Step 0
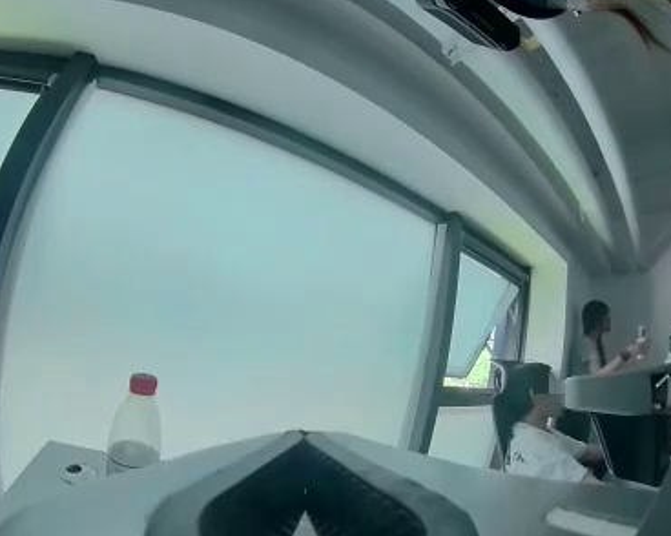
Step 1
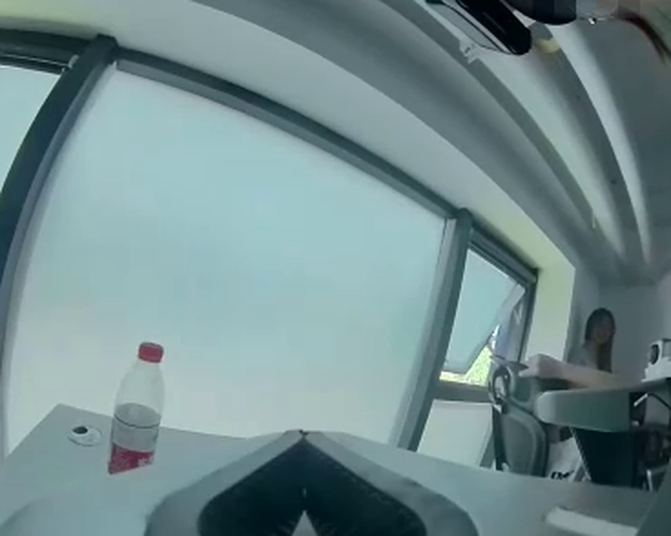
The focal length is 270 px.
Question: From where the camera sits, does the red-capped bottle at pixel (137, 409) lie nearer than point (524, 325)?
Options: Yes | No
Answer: Yes

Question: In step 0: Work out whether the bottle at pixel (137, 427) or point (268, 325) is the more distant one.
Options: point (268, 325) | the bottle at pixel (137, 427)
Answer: point (268, 325)

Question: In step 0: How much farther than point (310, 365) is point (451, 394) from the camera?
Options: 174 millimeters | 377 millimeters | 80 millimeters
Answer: 377 millimeters

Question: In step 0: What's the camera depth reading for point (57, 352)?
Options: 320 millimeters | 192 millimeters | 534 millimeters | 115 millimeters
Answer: 534 millimeters

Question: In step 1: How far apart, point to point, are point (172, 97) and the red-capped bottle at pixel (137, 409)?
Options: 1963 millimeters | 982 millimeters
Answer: 982 millimeters

